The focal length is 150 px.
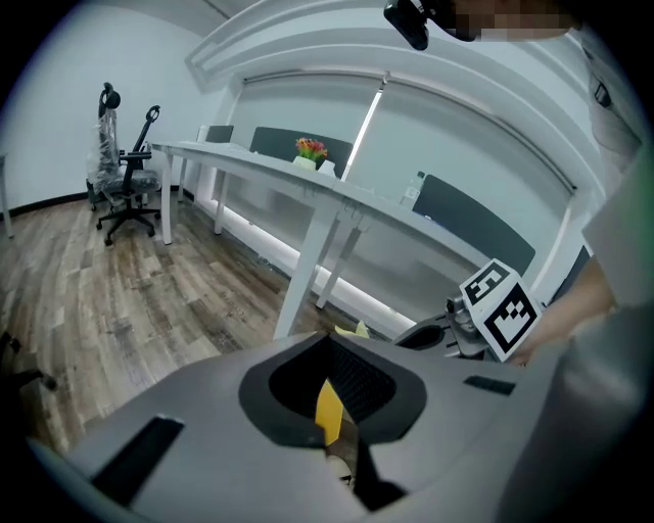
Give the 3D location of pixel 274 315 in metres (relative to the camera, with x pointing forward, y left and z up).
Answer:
(0.832, 0.301, -0.324)

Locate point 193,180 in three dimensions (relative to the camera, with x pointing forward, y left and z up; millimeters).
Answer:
(1618, 1861, 1101)

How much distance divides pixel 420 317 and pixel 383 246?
656 mm

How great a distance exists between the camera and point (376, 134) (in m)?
0.890

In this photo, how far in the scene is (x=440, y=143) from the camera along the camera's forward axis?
73.9cm

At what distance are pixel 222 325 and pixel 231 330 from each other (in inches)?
2.14

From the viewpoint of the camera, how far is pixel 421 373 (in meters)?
0.050

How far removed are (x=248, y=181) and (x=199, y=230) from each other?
0.713 metres

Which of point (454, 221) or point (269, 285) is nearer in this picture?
point (454, 221)

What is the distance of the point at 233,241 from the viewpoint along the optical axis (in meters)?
1.313

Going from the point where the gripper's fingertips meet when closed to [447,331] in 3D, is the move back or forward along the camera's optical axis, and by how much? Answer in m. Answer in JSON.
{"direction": "forward", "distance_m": 0.044}

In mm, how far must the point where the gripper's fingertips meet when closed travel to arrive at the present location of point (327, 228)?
242

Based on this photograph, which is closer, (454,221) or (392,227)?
(392,227)

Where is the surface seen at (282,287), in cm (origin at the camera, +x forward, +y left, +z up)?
(106.3, 31.5, -20.5)

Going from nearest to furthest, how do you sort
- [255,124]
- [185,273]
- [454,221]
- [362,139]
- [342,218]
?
[342,218]
[454,221]
[185,273]
[362,139]
[255,124]

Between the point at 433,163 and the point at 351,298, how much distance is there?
43.59 inches

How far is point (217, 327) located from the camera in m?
0.616

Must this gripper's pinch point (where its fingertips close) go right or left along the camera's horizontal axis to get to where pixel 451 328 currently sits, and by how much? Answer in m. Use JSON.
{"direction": "right", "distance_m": 0.148}

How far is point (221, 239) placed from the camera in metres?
1.265

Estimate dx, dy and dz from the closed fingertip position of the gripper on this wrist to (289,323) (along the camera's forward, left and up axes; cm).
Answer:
(34.8, 12.5, -15.0)

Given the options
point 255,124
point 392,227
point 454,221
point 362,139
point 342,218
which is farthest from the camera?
point 255,124

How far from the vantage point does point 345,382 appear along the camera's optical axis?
0.253ft

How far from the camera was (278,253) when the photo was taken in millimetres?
1292

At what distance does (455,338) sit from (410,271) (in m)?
1.029

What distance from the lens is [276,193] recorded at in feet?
4.412

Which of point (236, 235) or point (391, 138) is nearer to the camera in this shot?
point (391, 138)

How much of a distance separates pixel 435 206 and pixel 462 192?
158mm
